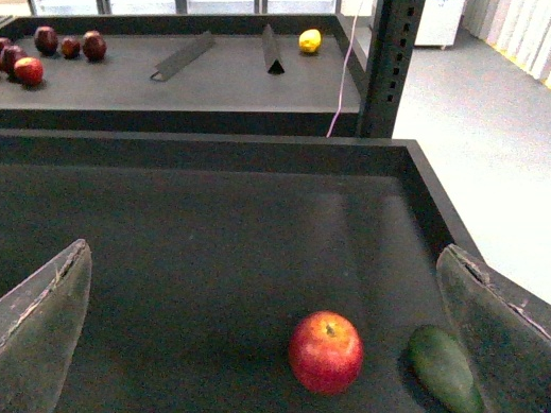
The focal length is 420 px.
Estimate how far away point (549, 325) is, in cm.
7.1
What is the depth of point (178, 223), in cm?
70.5
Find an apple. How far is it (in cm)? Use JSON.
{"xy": [324, 353], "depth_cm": 44.6}
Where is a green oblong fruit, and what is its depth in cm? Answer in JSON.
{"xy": [445, 368], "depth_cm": 44.4}
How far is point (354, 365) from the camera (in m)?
0.445
